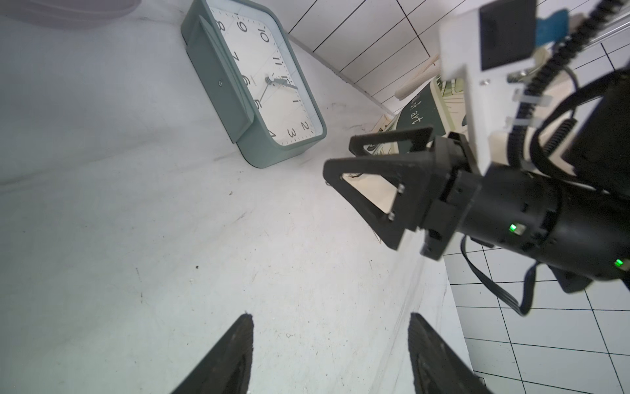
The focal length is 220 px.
The clock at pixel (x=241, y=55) - right of the hand or not?
Answer:
no
Is the clock beyond where the jaws end up after a 8 cm advance along their pointing direction?
Answer:
yes
